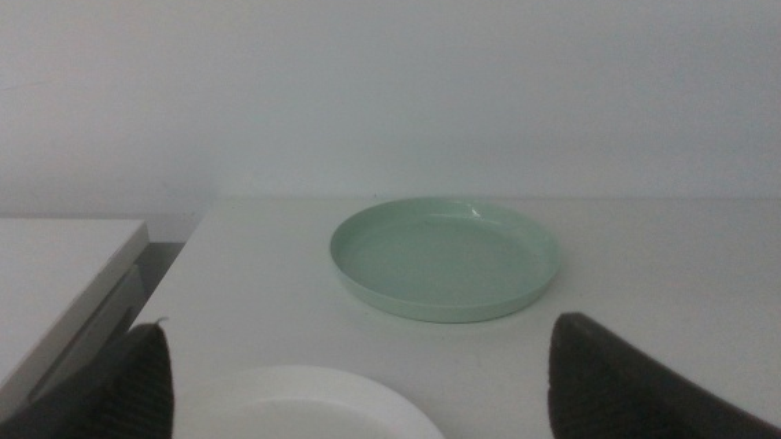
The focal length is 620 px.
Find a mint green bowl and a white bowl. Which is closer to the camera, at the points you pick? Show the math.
Mint green bowl: pixel (444, 255), depth ≈ 55.1 cm
White bowl: pixel (313, 410), depth ≈ 37.7 cm
Comparison: 37.7 < 55.1
Closer: white bowl
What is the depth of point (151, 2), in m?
0.60
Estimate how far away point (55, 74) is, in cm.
63.8
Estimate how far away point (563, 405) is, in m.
0.11
